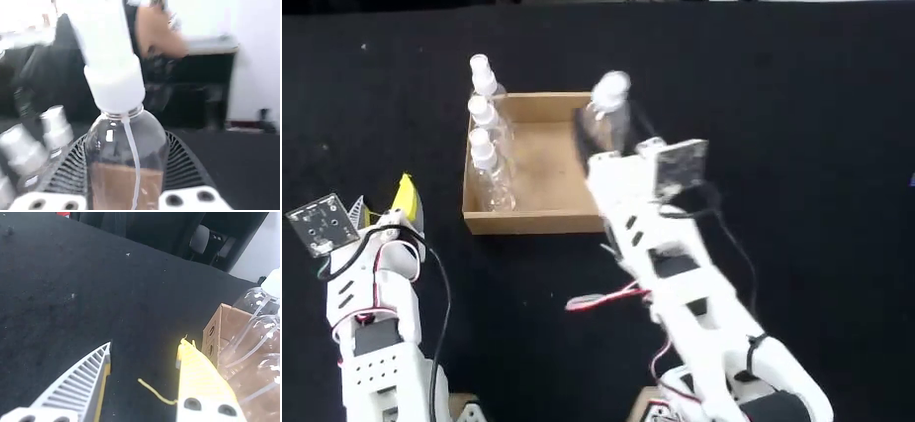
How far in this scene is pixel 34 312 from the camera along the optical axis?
303mm

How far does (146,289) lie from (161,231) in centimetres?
32.7

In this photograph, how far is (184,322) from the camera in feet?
1.174

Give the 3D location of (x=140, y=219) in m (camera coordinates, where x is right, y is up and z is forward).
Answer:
(0.014, 0.296, 0.622)

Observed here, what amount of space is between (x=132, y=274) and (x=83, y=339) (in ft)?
0.647

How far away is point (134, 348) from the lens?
0.295 m

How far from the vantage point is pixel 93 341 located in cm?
28.9

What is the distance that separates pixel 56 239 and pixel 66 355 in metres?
0.318

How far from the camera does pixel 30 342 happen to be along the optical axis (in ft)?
0.873

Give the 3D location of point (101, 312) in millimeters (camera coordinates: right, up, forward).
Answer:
(-56, 4, 332)

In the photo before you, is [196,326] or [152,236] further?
[152,236]

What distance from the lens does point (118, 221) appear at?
2.040 feet

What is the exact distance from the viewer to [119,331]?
31.2cm

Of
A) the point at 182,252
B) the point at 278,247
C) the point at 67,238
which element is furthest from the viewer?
the point at 278,247

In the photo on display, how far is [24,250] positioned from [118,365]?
32.1 centimetres

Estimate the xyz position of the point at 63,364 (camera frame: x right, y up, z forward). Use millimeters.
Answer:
(-91, -63, 254)

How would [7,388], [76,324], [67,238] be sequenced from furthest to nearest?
[67,238] > [76,324] > [7,388]

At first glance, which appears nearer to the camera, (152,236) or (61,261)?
(61,261)

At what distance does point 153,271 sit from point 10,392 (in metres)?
0.349

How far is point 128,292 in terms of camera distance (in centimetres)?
38.4

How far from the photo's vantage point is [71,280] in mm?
375

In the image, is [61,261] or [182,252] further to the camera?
[182,252]

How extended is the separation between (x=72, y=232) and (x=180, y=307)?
33.8 centimetres
